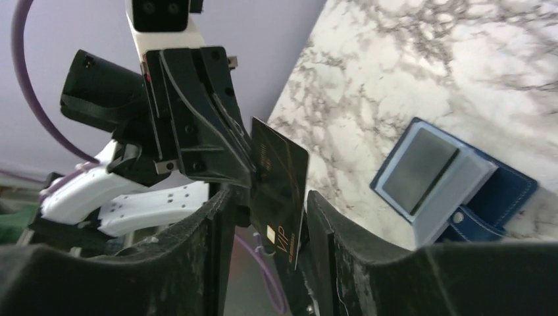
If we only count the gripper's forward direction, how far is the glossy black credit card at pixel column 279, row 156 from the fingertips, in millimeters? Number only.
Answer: 21
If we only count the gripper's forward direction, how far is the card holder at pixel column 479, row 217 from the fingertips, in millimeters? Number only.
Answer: 29
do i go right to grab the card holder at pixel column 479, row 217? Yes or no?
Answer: Yes.
